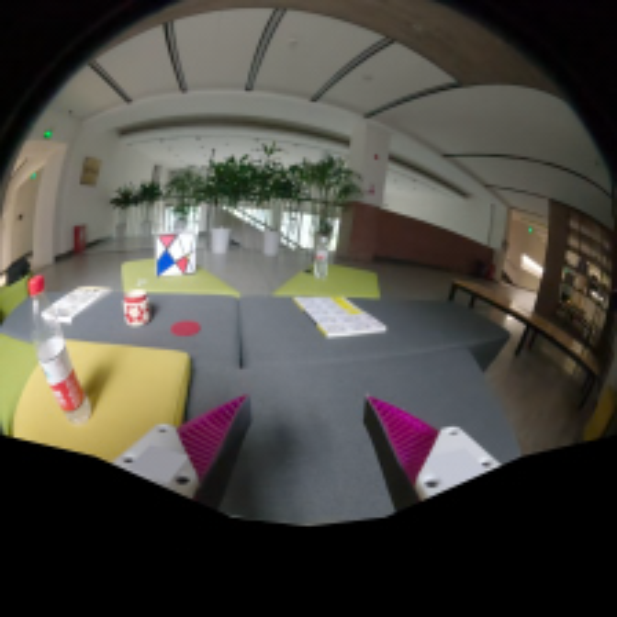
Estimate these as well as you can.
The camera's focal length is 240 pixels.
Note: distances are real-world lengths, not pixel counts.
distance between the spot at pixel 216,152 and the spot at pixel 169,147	168 centimetres
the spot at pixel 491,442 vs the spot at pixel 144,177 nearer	the spot at pixel 491,442
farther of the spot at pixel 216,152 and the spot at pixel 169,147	the spot at pixel 216,152
